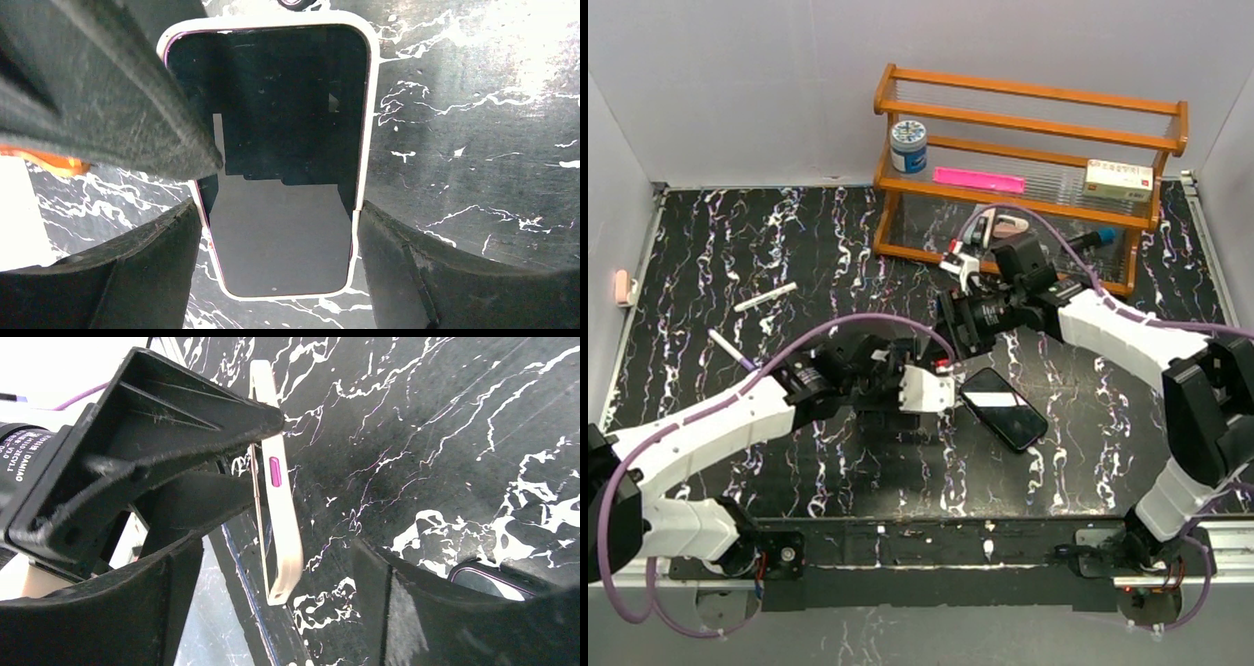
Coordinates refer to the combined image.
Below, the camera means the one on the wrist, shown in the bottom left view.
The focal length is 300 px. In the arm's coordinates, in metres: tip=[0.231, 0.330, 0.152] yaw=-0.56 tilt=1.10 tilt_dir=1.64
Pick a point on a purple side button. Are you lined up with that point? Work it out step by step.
Purple side button: at (276, 472)
Going straight down, the gripper lands at: (406, 518)
Error right in the picture ≈ 0.000 m
Error up in the picture ≈ 0.033 m
Picture right, in the arm's axes = (cos(yaw), sin(yaw)) = (cos(-0.56), sin(-0.56)) = (0.847, -0.531)
Picture up, in the arm's axes = (-sin(yaw), cos(yaw)) = (0.531, 0.847)
Move = error right × picture right + error up × picture up = 0.000 × (0.847, -0.531) + 0.033 × (0.531, 0.847) = (0.018, 0.028) m
Target = tip + move = (0.231, 0.330) + (0.018, 0.028) = (0.249, 0.358) m
Length of the move = √(0.018² + 0.028²) = 0.033 m
Lined up (within 0.02 m)? 0.033 ≥ 0.02, so no
